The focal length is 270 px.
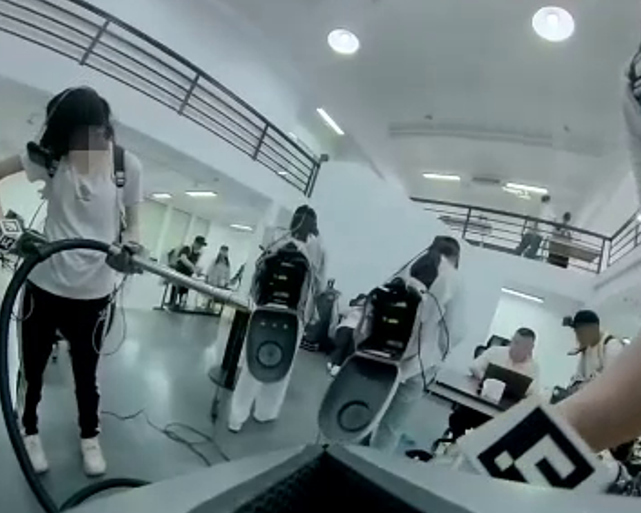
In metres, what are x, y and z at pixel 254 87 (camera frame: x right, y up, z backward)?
(-1.356, 3.590, -5.498)

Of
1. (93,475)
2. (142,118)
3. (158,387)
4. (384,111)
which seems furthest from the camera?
(384,111)

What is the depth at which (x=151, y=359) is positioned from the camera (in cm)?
227.7

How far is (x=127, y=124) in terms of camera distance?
3497 mm

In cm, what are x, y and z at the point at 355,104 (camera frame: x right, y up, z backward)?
(99.0, 444.4, -773.7)

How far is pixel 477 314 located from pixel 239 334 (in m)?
3.821

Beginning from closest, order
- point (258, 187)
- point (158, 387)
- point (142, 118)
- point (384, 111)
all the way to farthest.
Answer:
1. point (158, 387)
2. point (142, 118)
3. point (258, 187)
4. point (384, 111)

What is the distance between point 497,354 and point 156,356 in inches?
127.45

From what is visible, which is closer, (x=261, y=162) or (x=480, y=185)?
(x=261, y=162)

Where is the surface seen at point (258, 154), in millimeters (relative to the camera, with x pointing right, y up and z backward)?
(-1282, 2143, -5689)

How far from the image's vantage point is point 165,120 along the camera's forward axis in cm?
397.3

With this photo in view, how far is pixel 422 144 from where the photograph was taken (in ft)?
28.655

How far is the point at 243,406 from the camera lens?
1.682 meters

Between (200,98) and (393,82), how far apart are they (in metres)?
4.834

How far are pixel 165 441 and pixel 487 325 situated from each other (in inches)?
184.01

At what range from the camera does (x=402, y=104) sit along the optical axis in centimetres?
735.0

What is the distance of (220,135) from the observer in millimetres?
4844

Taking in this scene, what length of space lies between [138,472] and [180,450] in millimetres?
297

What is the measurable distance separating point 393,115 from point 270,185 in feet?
15.136

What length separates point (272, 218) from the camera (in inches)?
239.68

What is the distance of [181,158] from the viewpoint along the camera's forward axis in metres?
4.488

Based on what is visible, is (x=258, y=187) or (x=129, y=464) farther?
(x=258, y=187)

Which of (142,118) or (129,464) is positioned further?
(142,118)
